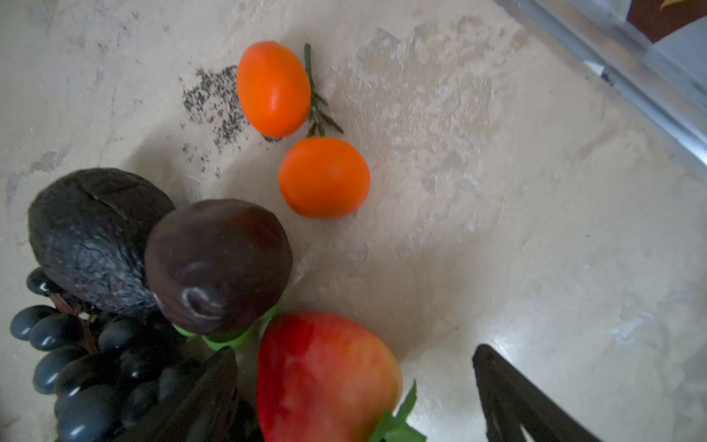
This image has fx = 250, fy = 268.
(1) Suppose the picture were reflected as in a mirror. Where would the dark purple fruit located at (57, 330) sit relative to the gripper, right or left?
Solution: right
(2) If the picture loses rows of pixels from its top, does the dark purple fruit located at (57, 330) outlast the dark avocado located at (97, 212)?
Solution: yes
